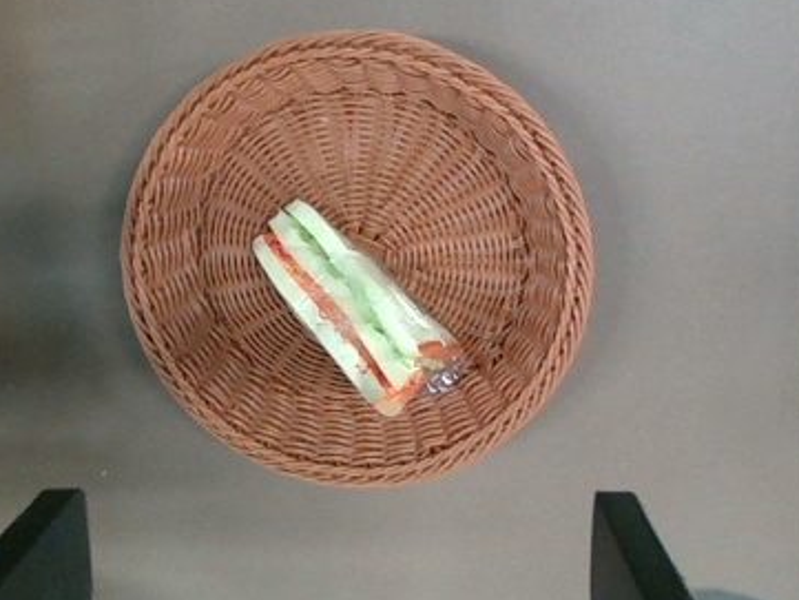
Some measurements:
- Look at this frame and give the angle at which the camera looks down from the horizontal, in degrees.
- approx. 71 deg
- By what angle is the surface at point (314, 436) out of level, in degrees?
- approx. 55 deg
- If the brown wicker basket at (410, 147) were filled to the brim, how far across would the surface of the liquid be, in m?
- approx. 0.275 meters
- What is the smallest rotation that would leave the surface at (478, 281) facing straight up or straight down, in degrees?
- approx. 4 deg
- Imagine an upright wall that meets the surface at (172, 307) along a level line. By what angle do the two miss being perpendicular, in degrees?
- approx. 62 deg
